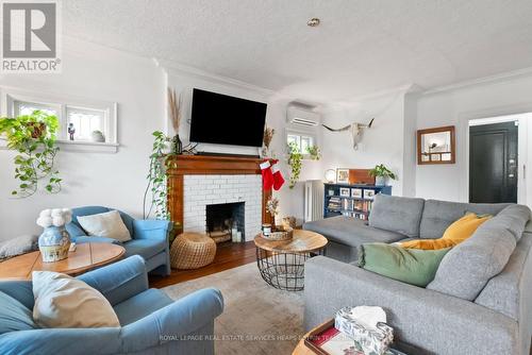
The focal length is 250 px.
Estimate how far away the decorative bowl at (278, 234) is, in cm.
243.6
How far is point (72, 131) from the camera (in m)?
2.707
